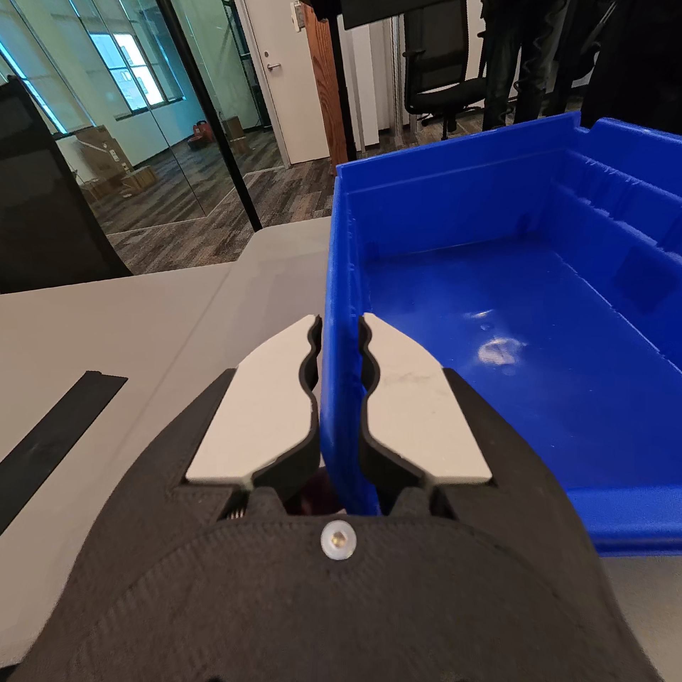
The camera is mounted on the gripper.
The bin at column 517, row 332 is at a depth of 0.22 m.
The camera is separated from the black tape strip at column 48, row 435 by 0.31 m.
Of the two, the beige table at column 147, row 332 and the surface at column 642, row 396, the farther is the beige table at column 147, row 332.
